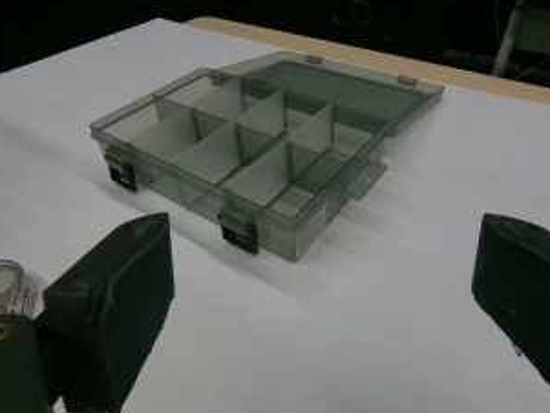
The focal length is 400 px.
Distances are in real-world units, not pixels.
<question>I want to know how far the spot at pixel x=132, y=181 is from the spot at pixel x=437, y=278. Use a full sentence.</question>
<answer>The estimated distance from the spot at pixel x=437, y=278 to the spot at pixel x=132, y=181 is 22.4 cm.</answer>
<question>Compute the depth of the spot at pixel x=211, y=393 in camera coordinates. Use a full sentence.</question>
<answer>In camera coordinates, the spot at pixel x=211, y=393 has a depth of 19.3 cm.</answer>
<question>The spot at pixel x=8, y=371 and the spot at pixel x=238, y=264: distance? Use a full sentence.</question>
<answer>Between the spot at pixel x=8, y=371 and the spot at pixel x=238, y=264, the distance is 20.3 cm.</answer>
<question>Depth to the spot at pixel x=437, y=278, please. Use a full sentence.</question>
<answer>The spot at pixel x=437, y=278 appears at a camera distance of 23.6 cm.</answer>
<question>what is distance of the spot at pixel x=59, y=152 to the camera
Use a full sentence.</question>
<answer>From where the picture was taken, the spot at pixel x=59, y=152 is about 36.4 cm away.</answer>
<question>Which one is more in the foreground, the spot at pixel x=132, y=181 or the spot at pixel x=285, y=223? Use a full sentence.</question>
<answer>Comparing how far the spot at pixel x=132, y=181 and the spot at pixel x=285, y=223 are from the camera, the nearer is the spot at pixel x=285, y=223.</answer>
